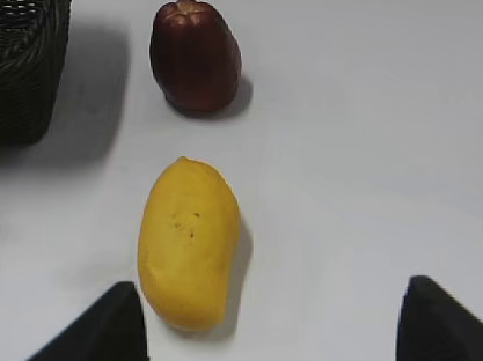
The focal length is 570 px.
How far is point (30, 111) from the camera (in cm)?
43.7
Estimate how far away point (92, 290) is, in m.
0.391
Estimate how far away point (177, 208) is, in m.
0.361
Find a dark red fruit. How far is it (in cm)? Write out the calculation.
Location: (195, 54)
Edges: (195, 1), (195, 117)
Span in the image = 117 − 1 = 116 px
Actual span ≈ 9.5 cm
Depth = focal length × actual span ÷ span in the image = 570 × 9.5 ÷ 116 = 46.7 cm
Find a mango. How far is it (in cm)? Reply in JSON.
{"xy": [188, 242], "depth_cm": 34.9}
